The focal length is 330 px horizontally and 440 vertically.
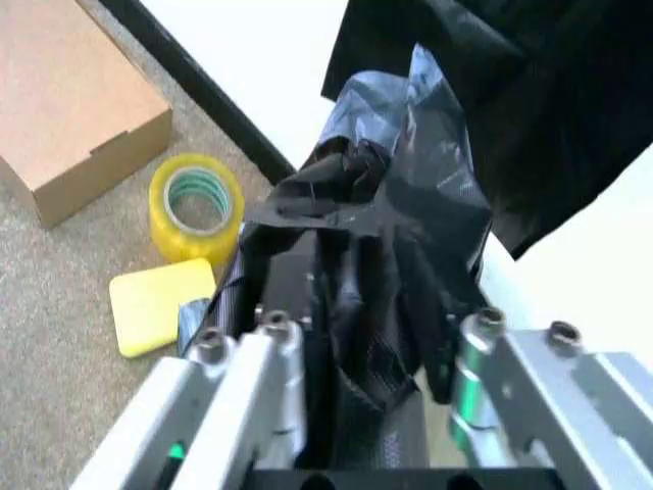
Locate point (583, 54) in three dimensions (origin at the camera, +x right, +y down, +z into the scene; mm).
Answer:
(206, -112, 259)

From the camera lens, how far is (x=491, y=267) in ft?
1.387

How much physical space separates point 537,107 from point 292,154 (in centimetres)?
32.5

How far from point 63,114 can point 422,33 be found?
1.367 ft

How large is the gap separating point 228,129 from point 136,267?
23.0cm

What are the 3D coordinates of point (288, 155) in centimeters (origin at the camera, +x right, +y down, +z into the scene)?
(-5.3, -10.5, 52.2)

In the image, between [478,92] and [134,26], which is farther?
[134,26]

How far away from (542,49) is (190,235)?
39.9 cm

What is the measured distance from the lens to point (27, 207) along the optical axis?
0.386m

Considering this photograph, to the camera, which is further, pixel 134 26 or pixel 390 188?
pixel 134 26

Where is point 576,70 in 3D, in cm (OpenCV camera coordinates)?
(20.5, -10.5, 26.5)

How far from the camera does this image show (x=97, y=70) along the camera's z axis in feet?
1.456

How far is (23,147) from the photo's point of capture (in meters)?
0.367

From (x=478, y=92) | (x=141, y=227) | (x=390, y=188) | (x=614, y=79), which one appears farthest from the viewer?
(x=141, y=227)

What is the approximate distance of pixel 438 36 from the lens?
0.301 metres

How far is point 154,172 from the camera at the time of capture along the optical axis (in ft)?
1.589

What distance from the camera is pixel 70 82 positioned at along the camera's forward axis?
0.421 metres

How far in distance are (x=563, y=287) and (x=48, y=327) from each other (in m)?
0.577

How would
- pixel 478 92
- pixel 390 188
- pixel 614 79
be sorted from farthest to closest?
pixel 478 92
pixel 614 79
pixel 390 188

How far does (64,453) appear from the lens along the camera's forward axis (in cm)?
32.0

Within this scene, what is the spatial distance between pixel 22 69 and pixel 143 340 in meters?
0.292

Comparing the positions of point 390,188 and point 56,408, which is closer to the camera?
point 390,188

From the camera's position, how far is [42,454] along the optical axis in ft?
1.030
